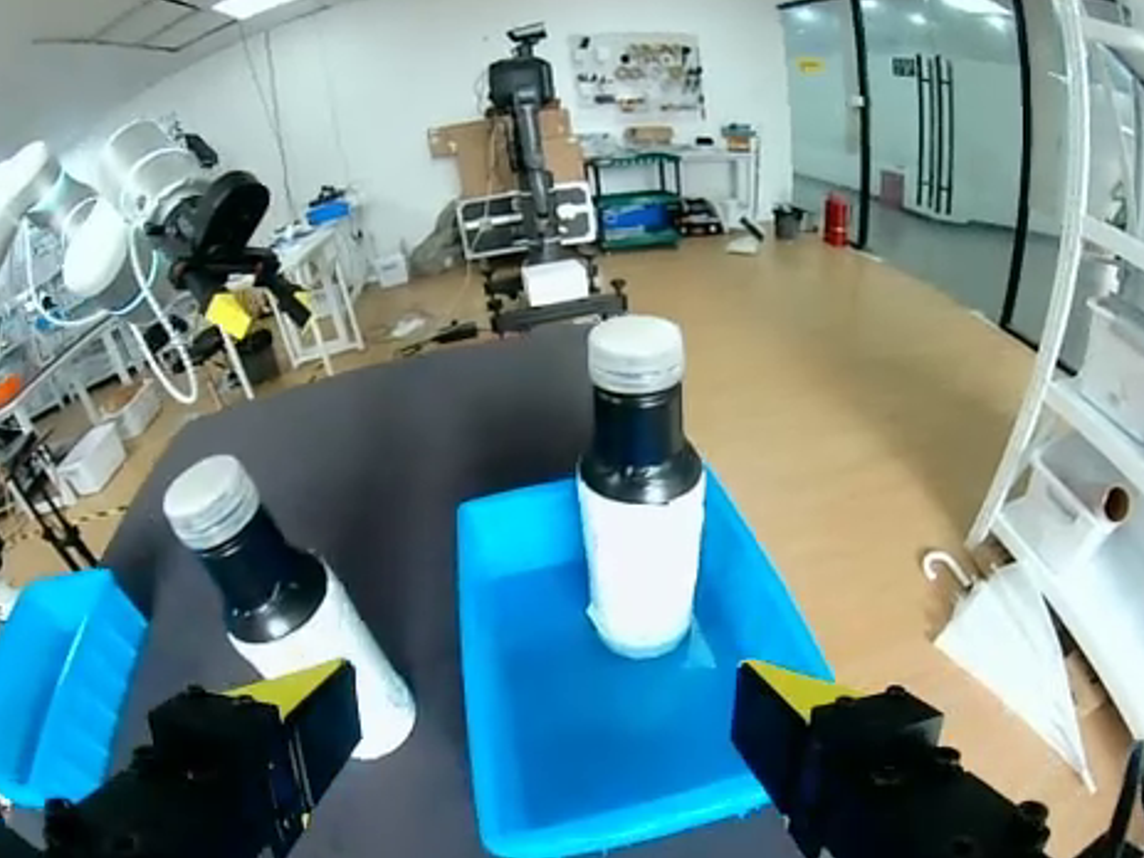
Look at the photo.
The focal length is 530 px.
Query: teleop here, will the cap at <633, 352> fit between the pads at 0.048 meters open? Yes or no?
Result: Yes
